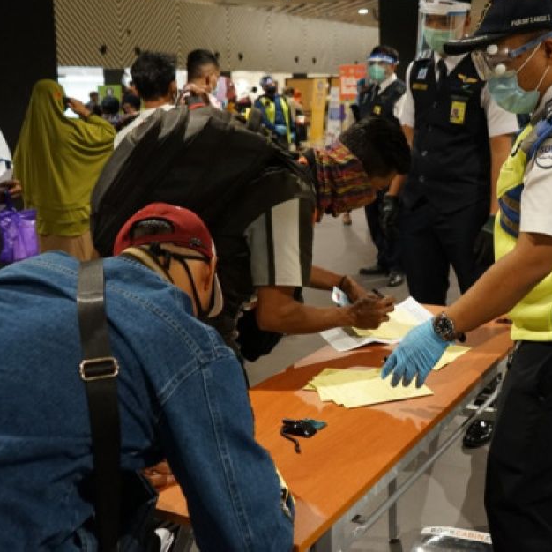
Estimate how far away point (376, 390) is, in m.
1.93
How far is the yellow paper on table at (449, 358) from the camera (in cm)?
220.9
